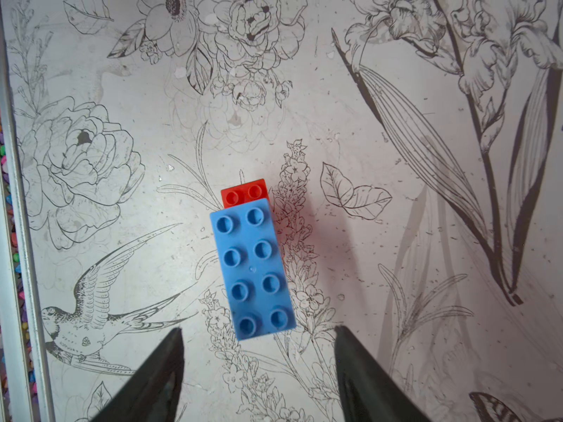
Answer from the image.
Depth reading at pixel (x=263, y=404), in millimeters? It's roughly 213 millimeters from the lens.
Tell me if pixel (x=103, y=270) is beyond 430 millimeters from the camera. no
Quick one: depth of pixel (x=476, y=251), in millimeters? I'd say 221 millimeters.
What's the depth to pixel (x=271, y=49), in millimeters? About 223 millimeters.
